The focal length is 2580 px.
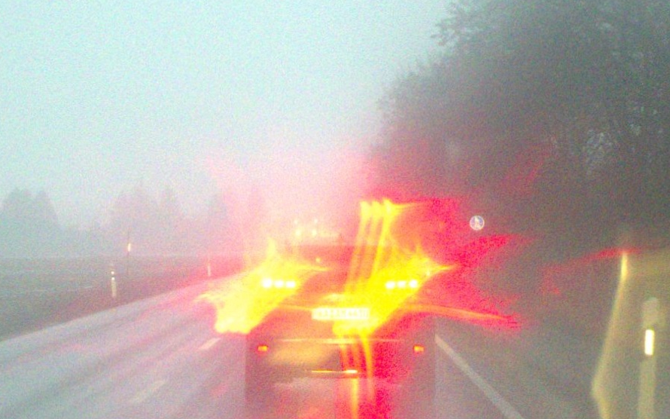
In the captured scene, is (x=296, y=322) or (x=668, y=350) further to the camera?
(x=296, y=322)

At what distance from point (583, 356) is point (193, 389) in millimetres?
4309

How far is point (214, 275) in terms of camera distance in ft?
74.3

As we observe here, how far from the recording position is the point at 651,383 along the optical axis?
19.6 m

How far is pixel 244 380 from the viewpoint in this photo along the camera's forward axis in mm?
22526

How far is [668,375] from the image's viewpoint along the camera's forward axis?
1959cm

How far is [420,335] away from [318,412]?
3.67 ft

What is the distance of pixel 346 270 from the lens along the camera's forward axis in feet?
74.2

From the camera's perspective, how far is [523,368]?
73.9 feet

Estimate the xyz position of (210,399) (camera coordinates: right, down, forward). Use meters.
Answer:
(-1.09, 1.65, 22.52)

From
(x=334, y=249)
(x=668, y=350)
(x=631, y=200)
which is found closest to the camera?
(x=668, y=350)

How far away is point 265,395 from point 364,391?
2.88 ft

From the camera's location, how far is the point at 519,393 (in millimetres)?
22600

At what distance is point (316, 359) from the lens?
22647mm

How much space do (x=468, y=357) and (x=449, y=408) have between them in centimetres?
48

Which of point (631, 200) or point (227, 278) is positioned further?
point (631, 200)

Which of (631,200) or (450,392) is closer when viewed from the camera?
(450,392)

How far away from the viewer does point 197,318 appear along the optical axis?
22712 mm

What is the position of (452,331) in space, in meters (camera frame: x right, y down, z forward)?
(1.03, 1.07, 22.60)

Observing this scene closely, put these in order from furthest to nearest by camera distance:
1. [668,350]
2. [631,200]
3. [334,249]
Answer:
[631,200] → [334,249] → [668,350]

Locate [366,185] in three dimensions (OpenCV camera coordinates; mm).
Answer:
(279, -208, 22678)

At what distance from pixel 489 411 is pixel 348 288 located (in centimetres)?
164

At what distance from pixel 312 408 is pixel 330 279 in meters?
1.14
